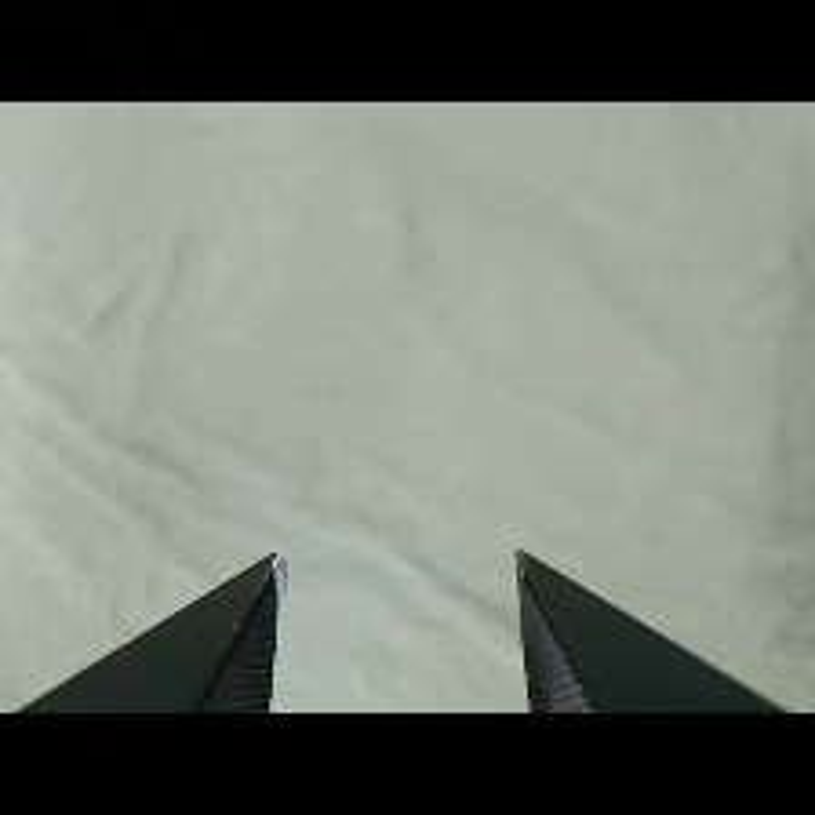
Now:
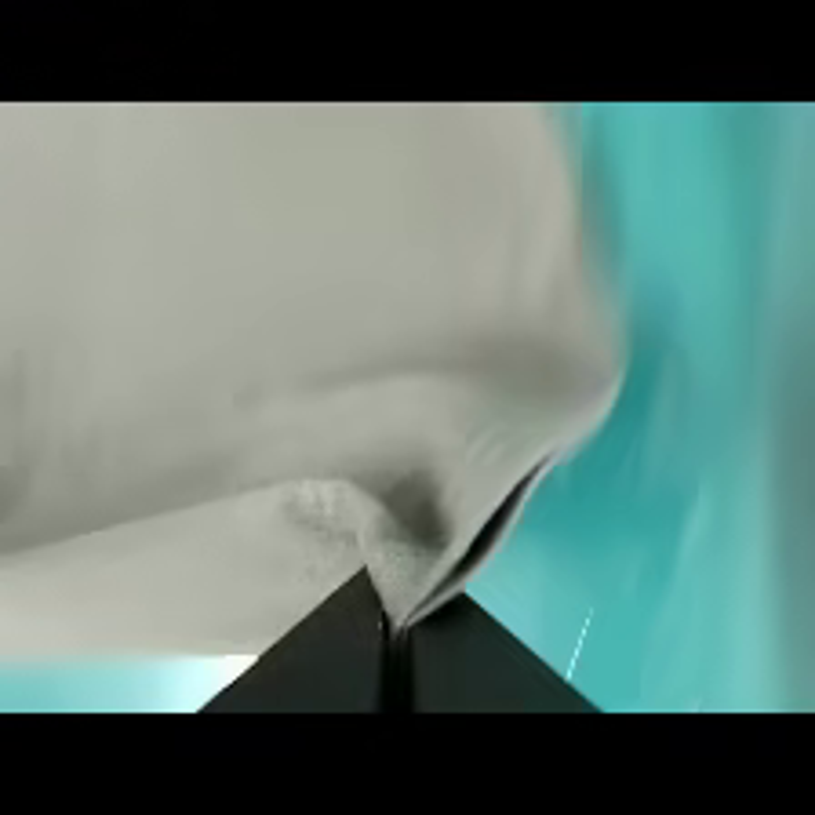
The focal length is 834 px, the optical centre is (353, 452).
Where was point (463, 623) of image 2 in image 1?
on the gripper
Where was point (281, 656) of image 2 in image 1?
on the gripper
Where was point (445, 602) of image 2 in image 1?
on the gripper
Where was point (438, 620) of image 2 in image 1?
on the gripper
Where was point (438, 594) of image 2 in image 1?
on the gripper
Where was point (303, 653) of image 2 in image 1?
on the gripper
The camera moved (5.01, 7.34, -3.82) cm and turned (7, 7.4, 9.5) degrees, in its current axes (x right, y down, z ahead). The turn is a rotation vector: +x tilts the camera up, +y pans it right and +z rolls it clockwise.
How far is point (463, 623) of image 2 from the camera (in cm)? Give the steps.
Same point in image 1: it moves with the camera, so can't triangulate
Depth ≈ 12.9 cm
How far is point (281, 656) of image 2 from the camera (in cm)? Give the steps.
Same point in image 1: it moves with the camera, so can't triangulate
Depth ≈ 11.9 cm
